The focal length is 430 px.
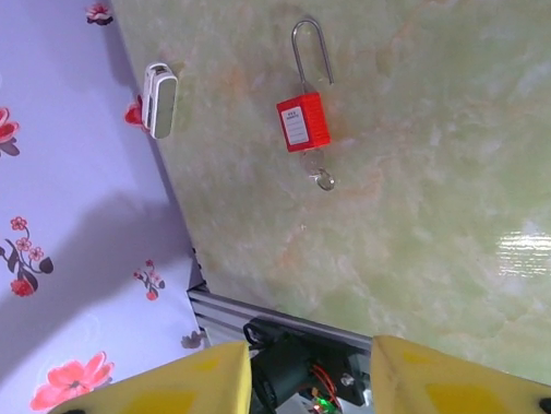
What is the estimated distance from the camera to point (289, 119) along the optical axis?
36.9cm

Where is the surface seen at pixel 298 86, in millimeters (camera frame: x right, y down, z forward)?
(21, -107, 376)

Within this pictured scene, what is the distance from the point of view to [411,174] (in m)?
0.311

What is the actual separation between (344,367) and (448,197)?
0.805ft

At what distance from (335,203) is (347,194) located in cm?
2.0

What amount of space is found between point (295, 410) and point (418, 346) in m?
0.598

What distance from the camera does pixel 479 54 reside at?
0.242m

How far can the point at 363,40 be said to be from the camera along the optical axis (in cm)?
30.5

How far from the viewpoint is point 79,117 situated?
2.295 feet

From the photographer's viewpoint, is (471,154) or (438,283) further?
(438,283)

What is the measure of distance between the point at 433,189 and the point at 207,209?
37.0 centimetres

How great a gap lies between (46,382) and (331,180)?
1.853 feet

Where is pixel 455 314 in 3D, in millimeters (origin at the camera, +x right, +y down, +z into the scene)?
(140, 83, 323)

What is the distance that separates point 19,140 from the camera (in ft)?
2.144

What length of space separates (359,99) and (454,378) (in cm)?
28.2

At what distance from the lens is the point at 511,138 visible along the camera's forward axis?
245 millimetres

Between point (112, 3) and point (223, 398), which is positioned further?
point (112, 3)

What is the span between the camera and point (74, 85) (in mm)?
696

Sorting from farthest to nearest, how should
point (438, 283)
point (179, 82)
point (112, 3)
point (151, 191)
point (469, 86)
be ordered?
1. point (151, 191)
2. point (112, 3)
3. point (179, 82)
4. point (438, 283)
5. point (469, 86)

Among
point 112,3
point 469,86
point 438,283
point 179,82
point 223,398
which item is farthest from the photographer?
point 112,3

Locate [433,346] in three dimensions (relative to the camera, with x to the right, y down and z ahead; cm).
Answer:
(13.3, 11.8, 35.3)

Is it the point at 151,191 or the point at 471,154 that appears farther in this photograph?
the point at 151,191

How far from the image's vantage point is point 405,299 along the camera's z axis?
14.20 inches
